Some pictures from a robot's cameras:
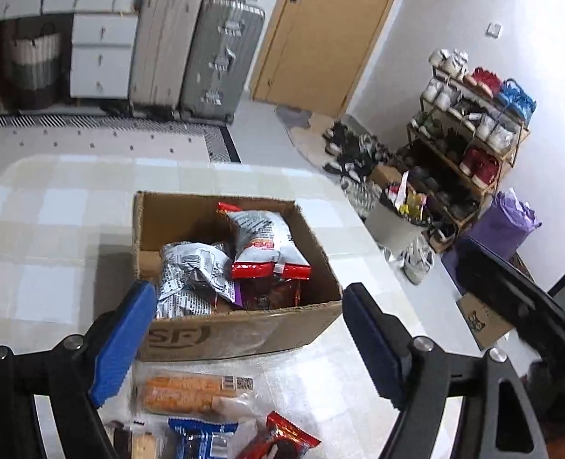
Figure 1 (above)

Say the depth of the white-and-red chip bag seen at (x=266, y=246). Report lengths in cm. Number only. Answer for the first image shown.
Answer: 29.0
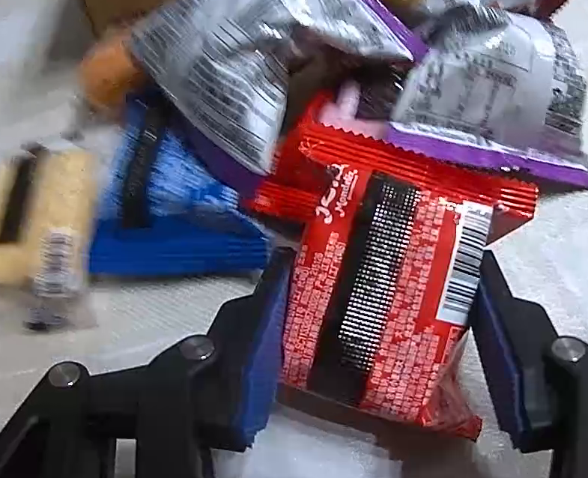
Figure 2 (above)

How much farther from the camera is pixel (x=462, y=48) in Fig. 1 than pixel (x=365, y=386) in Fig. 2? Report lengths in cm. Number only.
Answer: 139.0
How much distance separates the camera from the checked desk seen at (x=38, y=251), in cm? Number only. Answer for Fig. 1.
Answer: 28.3
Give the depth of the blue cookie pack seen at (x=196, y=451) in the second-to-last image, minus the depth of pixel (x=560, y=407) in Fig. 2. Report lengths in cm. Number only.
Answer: 13.5
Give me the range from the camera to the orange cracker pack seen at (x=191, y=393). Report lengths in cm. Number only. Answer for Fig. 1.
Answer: 23.6
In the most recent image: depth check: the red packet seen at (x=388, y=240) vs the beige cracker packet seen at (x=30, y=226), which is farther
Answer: beige cracker packet
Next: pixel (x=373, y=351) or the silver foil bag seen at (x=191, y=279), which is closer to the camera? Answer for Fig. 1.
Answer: pixel (x=373, y=351)
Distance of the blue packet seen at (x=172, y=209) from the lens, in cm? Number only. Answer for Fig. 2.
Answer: 13.7
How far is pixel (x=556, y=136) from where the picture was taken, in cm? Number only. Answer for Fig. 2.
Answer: 12.5
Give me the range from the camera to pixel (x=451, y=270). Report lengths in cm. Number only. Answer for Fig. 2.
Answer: 9.7
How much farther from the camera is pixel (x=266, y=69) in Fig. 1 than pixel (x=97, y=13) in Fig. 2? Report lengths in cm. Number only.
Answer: 183.6
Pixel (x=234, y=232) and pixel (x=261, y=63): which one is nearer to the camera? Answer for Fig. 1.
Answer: pixel (x=234, y=232)
